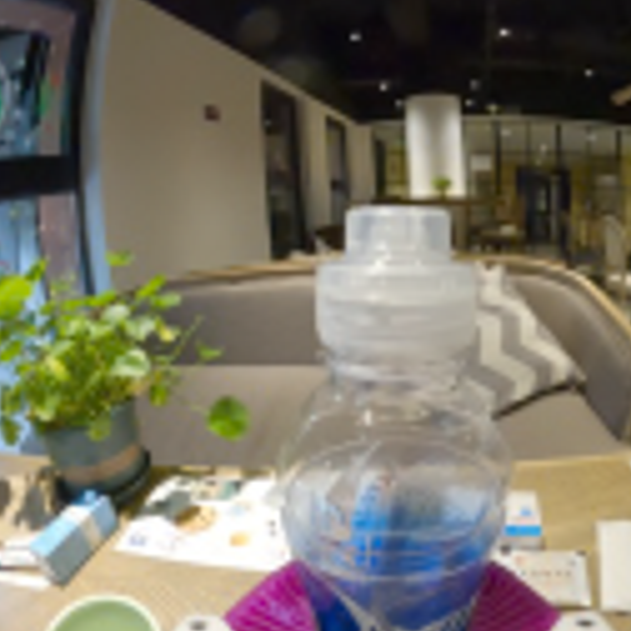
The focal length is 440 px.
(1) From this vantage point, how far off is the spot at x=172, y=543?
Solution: Roughly 40 centimeters.
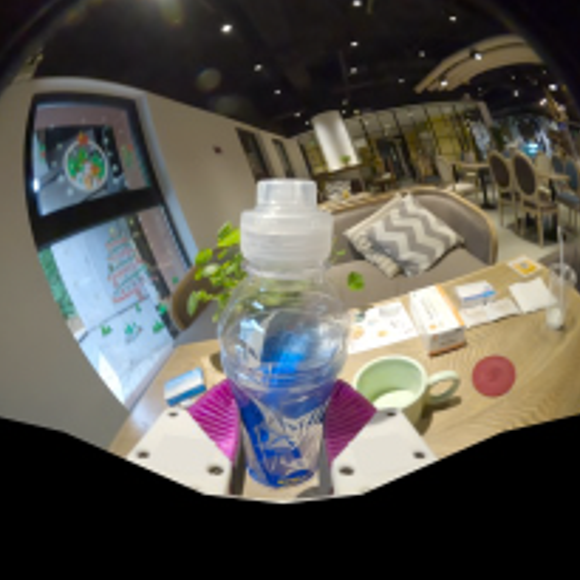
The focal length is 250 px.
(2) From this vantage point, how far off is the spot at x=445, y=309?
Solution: Roughly 40 centimeters.
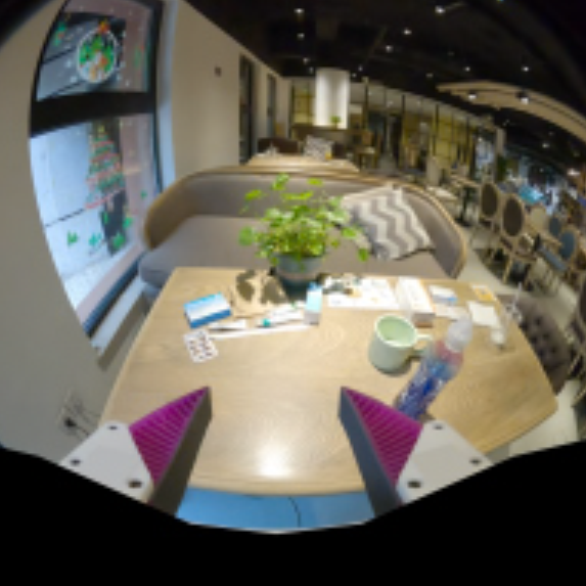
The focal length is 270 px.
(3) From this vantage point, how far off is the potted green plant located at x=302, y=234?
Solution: Roughly 65 centimeters.
